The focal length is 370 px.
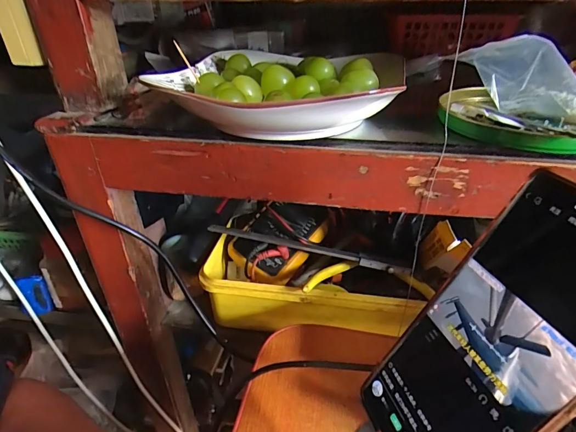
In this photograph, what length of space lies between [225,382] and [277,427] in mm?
371

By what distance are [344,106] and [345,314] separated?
23.5 centimetres

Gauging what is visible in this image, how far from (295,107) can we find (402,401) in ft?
0.590

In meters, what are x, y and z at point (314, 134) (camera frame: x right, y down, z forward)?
(0.019, -0.058, 0.262)

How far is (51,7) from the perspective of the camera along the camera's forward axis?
266mm

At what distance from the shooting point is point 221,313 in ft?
1.360

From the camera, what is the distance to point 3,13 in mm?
280

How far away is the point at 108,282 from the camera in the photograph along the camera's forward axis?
0.386 m

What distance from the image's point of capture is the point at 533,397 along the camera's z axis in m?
0.152

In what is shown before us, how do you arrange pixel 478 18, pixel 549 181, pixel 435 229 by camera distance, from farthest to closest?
pixel 478 18 → pixel 435 229 → pixel 549 181

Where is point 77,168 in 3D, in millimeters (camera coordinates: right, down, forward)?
(-179, -40, 313)

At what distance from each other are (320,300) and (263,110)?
0.218 meters

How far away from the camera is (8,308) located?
1.984 ft

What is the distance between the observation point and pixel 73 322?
0.602 metres

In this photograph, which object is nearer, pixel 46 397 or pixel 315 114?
pixel 315 114

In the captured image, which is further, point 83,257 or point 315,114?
point 83,257

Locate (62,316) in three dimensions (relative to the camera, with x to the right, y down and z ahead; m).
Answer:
(-0.367, 0.163, 0.598)

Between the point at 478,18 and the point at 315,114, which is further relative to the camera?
the point at 478,18

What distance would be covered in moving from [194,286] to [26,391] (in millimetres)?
190

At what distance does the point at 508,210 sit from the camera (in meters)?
0.184

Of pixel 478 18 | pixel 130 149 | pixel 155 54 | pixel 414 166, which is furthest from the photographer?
pixel 478 18

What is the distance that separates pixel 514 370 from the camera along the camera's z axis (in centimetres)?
16.1
